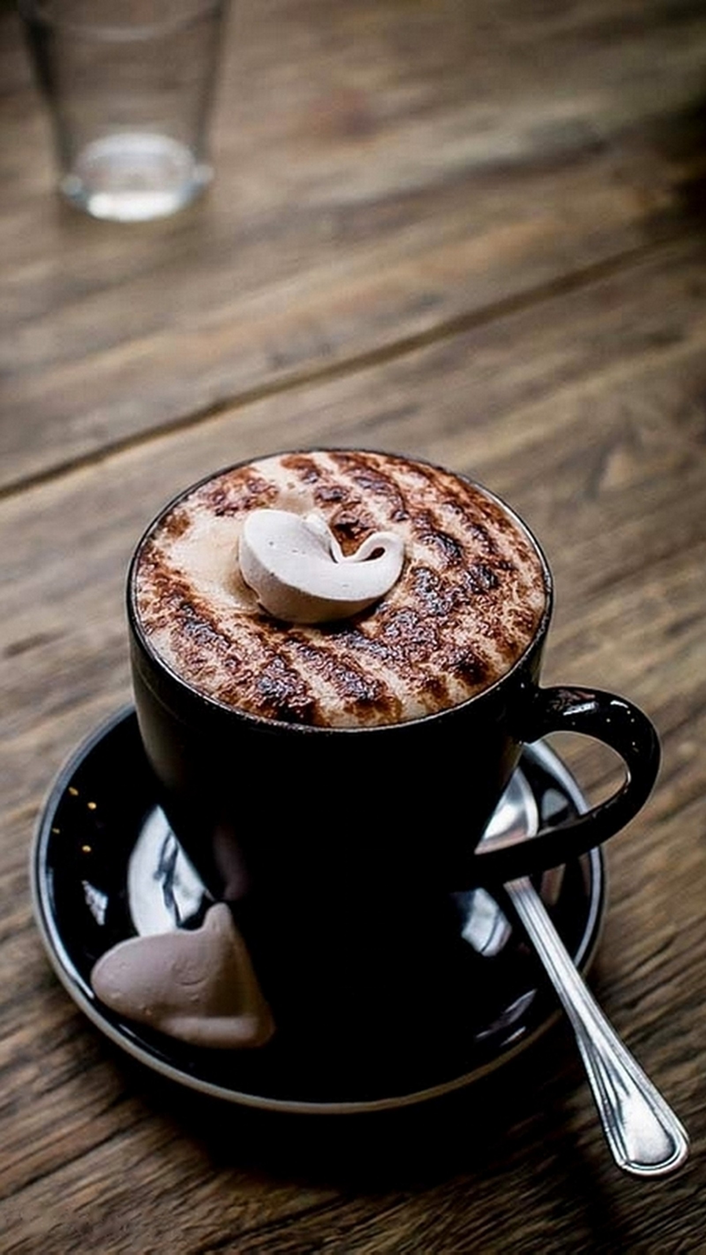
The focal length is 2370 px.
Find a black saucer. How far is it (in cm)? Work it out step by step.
Position in the image: (158, 894)
Opposite edges: (33, 879), (554, 1009)
Span in the image = √((554 − 33)² + (1009 − 879)²) = 537 px
Real span ≈ 13.1 cm
Distance = focal length × real span ÷ span in the image = 2370 × 13.1 ÷ 537 = 57.8 cm
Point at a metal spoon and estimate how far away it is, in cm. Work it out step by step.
Position in the image: (596, 1034)
Opposite edges: (502, 801), (660, 1174)
Span in the image = √((660 − 502)² + (1174 − 801)²) = 405 px
Real span ≈ 9.2 cm
Distance = focal length × real span ÷ span in the image = 2370 × 9.2 ÷ 405 = 53.8 cm
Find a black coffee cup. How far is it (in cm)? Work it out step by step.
Position in the image: (365, 812)
Opposite edges: (177, 835), (655, 775)
Span in the image = √((655 − 177)² + (835 − 775)²) = 482 px
Real span ≈ 11.0 cm
Distance = focal length × real span ÷ span in the image = 2370 × 11.0 ÷ 482 = 54.1 cm
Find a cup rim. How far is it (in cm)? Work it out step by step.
Position in the image: (329, 728)
Opposite edges: (129, 607), (551, 604)
Span in the image = √((551 − 129)² + (607 − 604)²) = 422 px
Real span ≈ 9.2 cm
Distance = focal length × real span ÷ span in the image = 2370 × 9.2 ÷ 422 = 51.7 cm
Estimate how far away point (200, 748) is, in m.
0.53
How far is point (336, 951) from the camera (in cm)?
57.0
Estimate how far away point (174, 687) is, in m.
0.52
